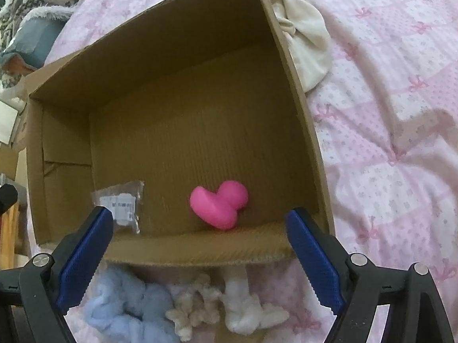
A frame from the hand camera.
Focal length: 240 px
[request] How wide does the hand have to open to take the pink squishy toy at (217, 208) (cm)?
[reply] Roughly 4.1 cm
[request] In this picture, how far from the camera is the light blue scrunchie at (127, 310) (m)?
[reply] Roughly 0.184 m
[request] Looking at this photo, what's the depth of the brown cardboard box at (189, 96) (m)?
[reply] Roughly 0.261 m
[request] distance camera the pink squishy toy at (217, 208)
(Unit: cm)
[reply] Roughly 19.2 cm
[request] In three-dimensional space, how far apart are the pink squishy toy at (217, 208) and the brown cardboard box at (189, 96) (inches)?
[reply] Roughly 5.0 in
